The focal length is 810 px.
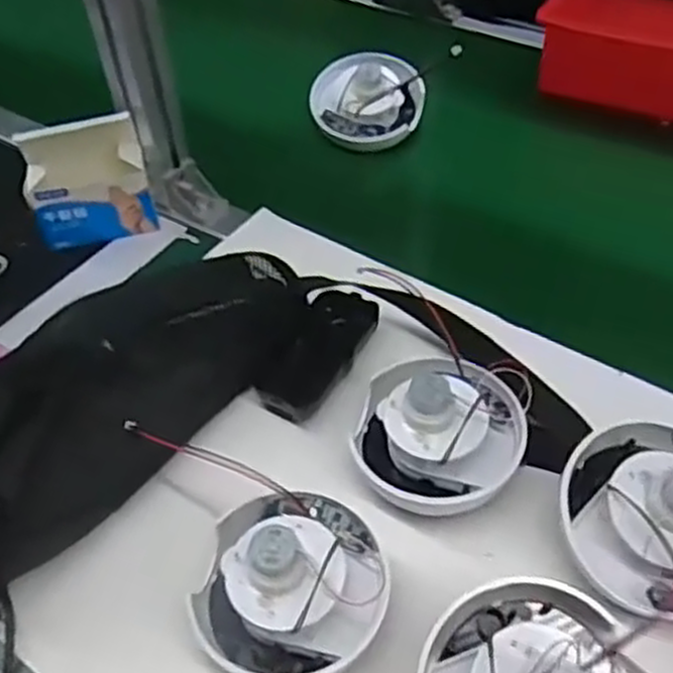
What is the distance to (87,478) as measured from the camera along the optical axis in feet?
1.621

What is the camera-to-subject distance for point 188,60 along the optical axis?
2.293 ft

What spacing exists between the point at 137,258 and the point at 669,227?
1.730 feet

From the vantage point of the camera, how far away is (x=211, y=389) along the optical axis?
1.829 feet

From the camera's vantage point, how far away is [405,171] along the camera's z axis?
846 millimetres

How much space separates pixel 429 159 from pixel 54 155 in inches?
14.86

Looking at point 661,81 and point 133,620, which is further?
point 661,81

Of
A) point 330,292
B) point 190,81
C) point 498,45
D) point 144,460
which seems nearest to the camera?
point 144,460

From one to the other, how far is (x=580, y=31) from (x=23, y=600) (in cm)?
68.3

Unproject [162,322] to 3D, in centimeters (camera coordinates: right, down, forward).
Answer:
(-11.9, -1.0, 55.6)

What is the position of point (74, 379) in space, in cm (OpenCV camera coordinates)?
(-16.4, 2.7, 51.0)

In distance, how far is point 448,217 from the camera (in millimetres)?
868

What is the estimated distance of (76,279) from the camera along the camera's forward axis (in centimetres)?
67.2

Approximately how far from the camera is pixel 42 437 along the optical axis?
49.0cm

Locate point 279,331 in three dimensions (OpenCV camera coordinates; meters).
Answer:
(-0.042, -0.004, 0.597)

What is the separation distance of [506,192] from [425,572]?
0.511m

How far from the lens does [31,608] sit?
0.473 meters

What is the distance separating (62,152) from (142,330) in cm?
21.4

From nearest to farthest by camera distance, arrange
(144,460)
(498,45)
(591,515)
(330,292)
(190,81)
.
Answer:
(591,515)
(144,460)
(330,292)
(190,81)
(498,45)

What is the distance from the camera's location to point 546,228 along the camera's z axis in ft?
2.828

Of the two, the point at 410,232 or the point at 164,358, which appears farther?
the point at 410,232

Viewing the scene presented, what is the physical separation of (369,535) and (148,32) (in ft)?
1.384
